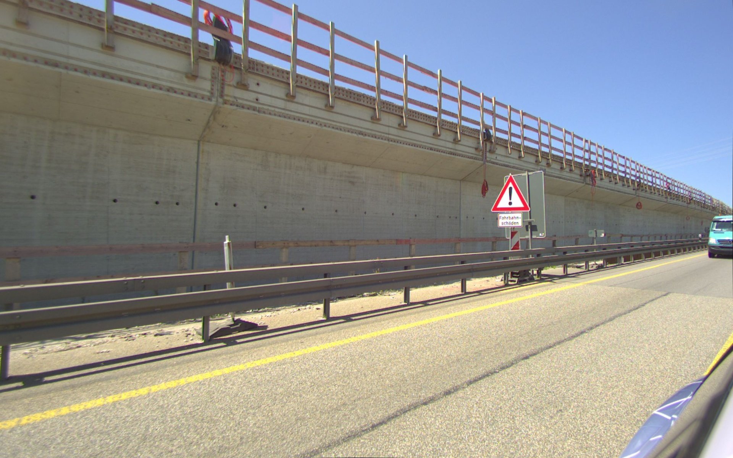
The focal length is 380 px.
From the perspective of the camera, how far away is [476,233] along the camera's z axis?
1551 cm

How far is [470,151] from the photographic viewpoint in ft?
44.6

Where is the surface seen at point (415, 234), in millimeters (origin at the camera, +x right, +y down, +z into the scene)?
(1855, 332, 13137)

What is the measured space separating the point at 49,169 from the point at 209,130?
2.93m

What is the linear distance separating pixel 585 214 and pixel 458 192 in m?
12.9

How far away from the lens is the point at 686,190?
38.1m

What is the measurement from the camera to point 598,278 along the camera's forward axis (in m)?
11.3

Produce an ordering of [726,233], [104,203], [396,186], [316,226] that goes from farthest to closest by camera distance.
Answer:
1. [726,233]
2. [396,186]
3. [316,226]
4. [104,203]

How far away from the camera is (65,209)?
6.95m

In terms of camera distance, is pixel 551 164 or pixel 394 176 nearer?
pixel 394 176

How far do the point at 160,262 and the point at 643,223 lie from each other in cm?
3610

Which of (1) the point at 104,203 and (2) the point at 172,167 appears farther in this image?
(2) the point at 172,167

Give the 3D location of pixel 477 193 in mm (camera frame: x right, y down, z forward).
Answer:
(4744, -1220, 15586)

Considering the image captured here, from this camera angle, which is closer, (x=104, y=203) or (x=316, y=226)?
(x=104, y=203)

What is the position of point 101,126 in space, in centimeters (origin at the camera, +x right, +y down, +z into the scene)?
(-502, -183, 732)

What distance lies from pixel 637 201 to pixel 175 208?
107 ft

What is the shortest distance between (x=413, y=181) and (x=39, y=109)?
990cm

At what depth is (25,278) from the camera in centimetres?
657

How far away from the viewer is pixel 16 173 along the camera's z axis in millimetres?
6527

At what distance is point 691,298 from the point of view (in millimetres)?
7947

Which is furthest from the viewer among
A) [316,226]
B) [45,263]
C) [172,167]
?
[316,226]

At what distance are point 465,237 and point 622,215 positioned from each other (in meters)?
19.7

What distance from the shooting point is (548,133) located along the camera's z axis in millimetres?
17525
